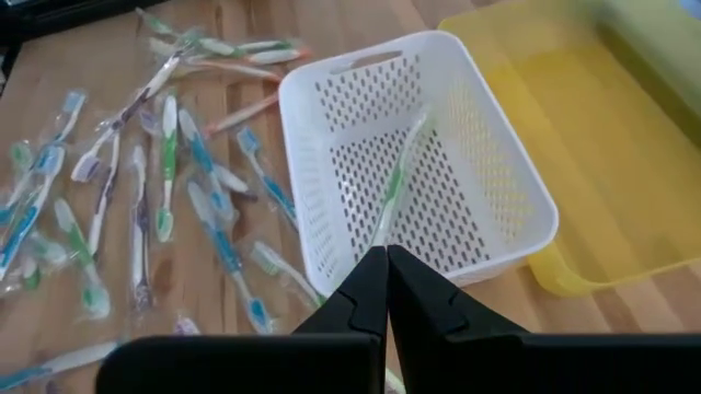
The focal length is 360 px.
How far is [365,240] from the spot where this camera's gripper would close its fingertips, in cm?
19.0

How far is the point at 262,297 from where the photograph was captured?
0.29 meters

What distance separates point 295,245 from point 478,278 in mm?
149

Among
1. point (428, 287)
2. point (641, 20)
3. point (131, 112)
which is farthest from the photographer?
point (131, 112)

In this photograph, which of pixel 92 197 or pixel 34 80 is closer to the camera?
pixel 92 197

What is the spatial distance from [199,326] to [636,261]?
336 mm

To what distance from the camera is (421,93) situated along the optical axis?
329mm

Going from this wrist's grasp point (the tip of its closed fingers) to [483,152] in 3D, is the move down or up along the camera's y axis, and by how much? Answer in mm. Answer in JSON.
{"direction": "up", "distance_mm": 52}

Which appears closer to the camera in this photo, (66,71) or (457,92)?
(457,92)

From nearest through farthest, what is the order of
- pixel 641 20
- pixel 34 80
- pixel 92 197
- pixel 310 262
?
pixel 310 262 → pixel 641 20 → pixel 92 197 → pixel 34 80

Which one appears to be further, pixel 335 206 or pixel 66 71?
pixel 66 71

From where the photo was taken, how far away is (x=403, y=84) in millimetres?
319

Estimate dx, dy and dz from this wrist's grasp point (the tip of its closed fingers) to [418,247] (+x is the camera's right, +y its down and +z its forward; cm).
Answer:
(3.7, 2.2, 17.6)

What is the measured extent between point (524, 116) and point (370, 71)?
15.2 centimetres

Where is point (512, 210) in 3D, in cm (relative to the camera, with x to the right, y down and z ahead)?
(10.6, 0.9, 24.7)

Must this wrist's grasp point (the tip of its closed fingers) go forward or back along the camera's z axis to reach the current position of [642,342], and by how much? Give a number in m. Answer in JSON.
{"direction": "back", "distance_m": 0.074}

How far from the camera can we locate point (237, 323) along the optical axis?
0.917 feet

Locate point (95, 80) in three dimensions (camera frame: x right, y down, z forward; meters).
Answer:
(-0.343, -0.152, 0.459)

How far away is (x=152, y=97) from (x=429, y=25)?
0.33m

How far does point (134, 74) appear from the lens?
0.45 m

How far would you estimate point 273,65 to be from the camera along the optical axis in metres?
0.42

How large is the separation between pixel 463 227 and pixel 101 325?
31.1 centimetres

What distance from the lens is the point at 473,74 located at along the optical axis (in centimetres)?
25.9

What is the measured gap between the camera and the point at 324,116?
1.077 ft

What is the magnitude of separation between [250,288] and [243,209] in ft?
0.25

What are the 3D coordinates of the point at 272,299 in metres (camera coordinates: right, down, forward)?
(-0.070, 0.082, 0.285)

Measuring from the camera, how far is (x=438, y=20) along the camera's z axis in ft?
1.36
